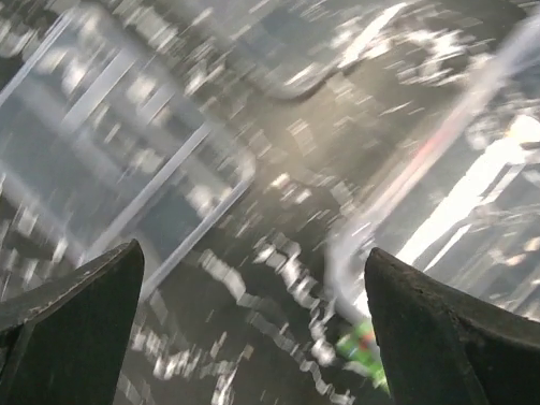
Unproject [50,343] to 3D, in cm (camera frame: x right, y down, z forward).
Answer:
(-4.5, 2.9, 8.4)

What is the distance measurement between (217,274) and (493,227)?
0.227 m

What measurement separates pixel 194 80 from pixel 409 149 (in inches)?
7.34

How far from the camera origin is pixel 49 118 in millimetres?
364

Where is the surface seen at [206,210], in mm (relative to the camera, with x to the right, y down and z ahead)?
(-54, 6, 356)

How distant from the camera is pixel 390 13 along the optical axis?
34.0cm

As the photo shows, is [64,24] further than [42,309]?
Yes

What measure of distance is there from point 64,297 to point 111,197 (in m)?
0.285

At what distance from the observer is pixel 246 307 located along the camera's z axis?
0.356m

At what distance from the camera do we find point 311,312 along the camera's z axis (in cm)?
35.2

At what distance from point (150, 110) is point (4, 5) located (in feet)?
0.550

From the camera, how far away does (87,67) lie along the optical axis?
36.0 centimetres

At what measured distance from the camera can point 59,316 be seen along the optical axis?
0.088 meters

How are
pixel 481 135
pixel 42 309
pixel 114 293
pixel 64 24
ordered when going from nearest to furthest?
pixel 42 309
pixel 114 293
pixel 481 135
pixel 64 24

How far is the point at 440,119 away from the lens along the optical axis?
1.115 ft

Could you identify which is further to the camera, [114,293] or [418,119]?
[418,119]

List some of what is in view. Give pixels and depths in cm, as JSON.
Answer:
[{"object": "tray", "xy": [104, 143], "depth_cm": 36.1}, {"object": "lid", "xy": [275, 3], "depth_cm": 34.7}, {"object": "box", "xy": [523, 186], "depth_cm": 33.6}]

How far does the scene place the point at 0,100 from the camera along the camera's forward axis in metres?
0.360
